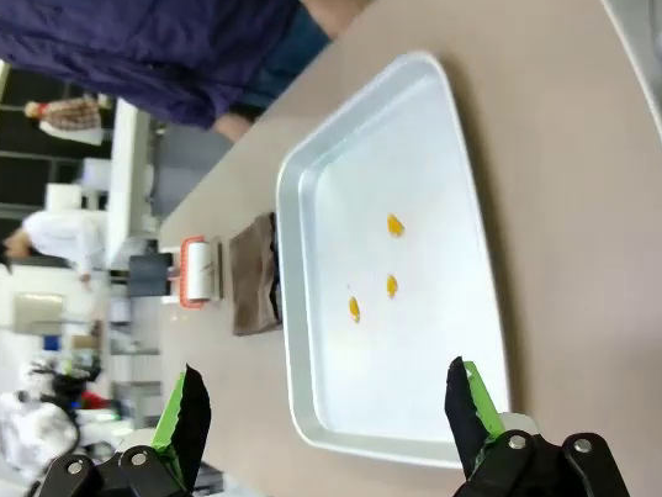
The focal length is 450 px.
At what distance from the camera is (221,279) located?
0.792 meters

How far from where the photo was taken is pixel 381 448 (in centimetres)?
39.5

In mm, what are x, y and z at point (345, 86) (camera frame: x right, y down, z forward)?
(19, -190, 509)

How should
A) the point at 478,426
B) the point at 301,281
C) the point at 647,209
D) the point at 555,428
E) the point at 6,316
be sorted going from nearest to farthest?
1. the point at 478,426
2. the point at 647,209
3. the point at 555,428
4. the point at 301,281
5. the point at 6,316

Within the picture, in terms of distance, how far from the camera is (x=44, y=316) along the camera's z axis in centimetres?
504.6

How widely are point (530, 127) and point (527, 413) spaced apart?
213 millimetres

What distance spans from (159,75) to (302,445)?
629mm

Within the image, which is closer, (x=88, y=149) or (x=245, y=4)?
(x=245, y=4)

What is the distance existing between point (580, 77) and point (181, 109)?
2.403 ft

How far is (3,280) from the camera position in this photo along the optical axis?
4.789m

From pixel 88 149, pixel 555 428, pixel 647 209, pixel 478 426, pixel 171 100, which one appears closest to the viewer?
pixel 478 426

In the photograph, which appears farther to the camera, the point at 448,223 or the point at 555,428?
the point at 448,223

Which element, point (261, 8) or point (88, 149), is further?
point (88, 149)

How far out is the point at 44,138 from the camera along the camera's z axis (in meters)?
5.114

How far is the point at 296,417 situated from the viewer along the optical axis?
0.501 m

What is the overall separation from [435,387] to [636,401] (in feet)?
0.593

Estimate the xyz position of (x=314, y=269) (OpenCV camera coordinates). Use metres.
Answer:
(-0.019, 0.025, 0.541)

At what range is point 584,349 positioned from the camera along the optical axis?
26.7 cm

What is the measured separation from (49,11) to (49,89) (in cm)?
604.7

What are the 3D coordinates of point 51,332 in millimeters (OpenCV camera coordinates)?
(-3656, 1122, 5048)

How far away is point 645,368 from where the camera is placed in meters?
0.228

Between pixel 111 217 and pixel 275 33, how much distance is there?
1.709 m

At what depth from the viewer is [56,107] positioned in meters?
4.376
